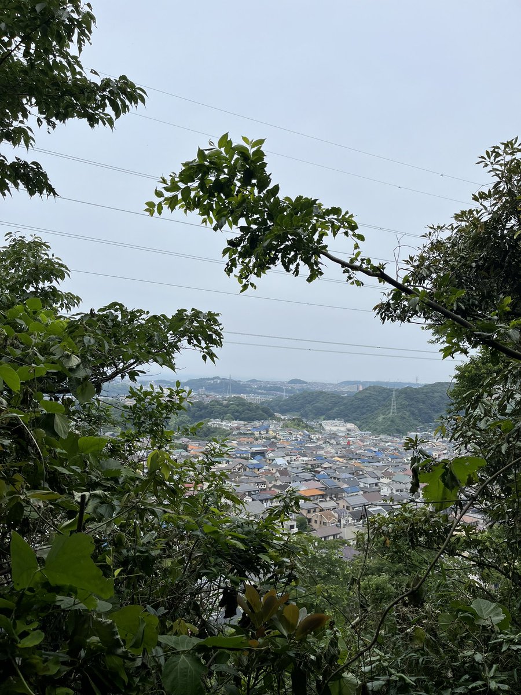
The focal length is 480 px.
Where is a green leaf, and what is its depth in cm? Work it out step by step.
Location: (76, 566)
Opposite edges: (52, 543), (110, 597)
Apparent span = √((110 − 52)² + (597 − 543)²) = 79 px
True span ≈ 15.0 cm
Distance = focal length × true span / apparent span = 480 × 15.0 / 79 = 91.1 cm
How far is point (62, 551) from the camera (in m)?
0.911
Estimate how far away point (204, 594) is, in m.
1.277
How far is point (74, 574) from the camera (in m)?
0.914
